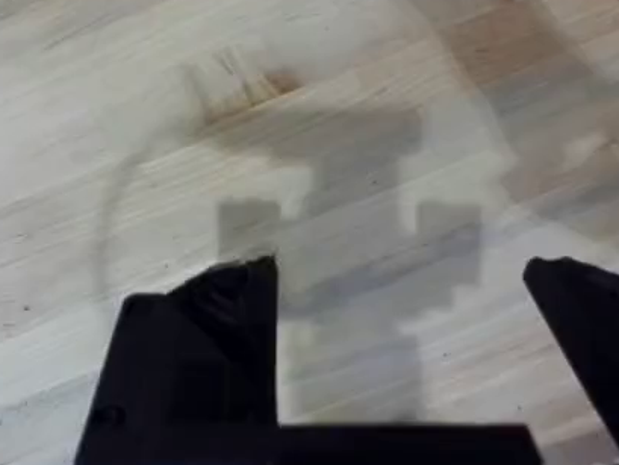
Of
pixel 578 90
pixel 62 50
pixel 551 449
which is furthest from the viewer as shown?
pixel 551 449

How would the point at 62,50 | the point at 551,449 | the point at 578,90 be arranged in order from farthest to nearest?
the point at 551,449
the point at 578,90
the point at 62,50

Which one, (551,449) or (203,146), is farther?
(551,449)

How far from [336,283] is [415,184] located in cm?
9.4

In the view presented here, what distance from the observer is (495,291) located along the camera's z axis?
0.422 metres

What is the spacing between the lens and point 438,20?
1.304ft

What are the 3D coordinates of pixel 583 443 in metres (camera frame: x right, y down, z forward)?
(0.211, 0.163, 0.440)

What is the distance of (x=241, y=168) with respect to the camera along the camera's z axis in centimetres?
40.0

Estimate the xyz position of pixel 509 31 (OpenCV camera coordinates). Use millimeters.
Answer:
(142, -143, 401)

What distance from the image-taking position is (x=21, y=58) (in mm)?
382

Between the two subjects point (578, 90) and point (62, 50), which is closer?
point (62, 50)

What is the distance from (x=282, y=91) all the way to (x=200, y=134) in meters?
0.066

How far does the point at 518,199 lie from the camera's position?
415 mm

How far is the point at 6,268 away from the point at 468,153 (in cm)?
35.1

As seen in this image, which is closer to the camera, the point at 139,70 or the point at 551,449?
the point at 139,70

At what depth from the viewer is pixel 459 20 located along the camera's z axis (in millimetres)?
398

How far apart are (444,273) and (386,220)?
0.059 metres

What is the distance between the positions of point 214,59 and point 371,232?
0.555 feet

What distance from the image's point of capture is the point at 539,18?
0.402 m

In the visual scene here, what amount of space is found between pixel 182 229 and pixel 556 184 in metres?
0.277

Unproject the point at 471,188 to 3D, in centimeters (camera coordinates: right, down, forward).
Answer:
(11.8, -3.2, 41.2)

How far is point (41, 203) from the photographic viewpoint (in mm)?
393

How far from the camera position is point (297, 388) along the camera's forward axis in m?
0.420
